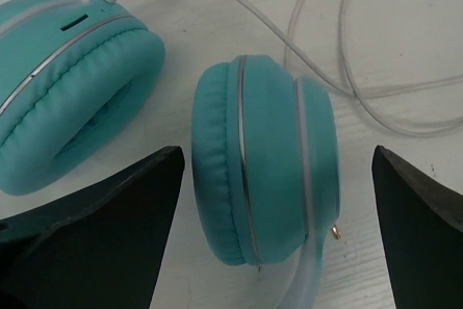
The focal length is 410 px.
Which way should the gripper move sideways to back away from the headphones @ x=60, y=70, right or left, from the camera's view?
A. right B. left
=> A
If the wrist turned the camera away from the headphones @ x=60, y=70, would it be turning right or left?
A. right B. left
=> A
